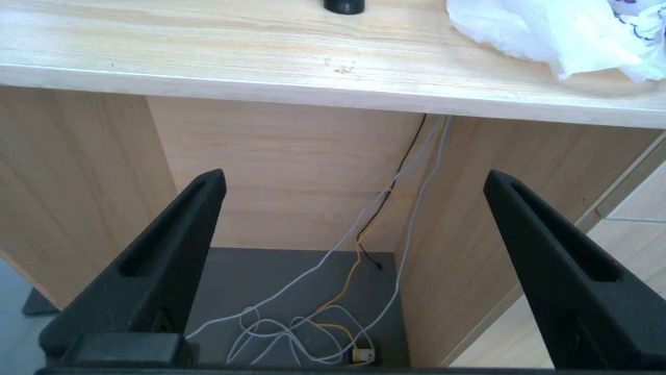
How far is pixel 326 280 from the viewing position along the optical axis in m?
1.218

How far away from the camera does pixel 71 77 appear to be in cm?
26.2

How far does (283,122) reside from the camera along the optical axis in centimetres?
87.9

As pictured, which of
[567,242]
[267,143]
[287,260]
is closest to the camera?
[567,242]

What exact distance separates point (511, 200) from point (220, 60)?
262 millimetres

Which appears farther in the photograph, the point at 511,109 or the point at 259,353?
the point at 259,353

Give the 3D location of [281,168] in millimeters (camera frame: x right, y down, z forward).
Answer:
(-149, -73, 993)

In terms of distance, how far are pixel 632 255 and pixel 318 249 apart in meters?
0.951

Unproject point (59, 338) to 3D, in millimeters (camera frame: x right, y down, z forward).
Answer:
(-53, 28, 66)

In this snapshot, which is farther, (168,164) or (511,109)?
(168,164)

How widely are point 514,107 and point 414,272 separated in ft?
2.818

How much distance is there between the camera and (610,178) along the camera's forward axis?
41.1 cm

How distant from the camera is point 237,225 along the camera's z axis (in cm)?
117.9

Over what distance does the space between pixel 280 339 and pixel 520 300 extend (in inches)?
29.67

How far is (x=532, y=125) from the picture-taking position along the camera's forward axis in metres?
0.561

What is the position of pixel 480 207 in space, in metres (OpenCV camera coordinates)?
(0.301, 0.028, 0.707)

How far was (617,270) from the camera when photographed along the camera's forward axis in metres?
0.087

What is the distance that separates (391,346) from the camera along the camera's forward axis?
1101mm

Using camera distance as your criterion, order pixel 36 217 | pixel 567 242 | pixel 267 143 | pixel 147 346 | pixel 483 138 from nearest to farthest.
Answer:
pixel 147 346
pixel 567 242
pixel 36 217
pixel 483 138
pixel 267 143

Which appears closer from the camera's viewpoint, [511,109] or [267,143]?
[511,109]

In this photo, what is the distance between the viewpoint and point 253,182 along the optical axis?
103.1 centimetres

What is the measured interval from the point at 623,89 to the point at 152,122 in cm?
91.2

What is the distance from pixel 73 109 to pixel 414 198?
0.874 meters
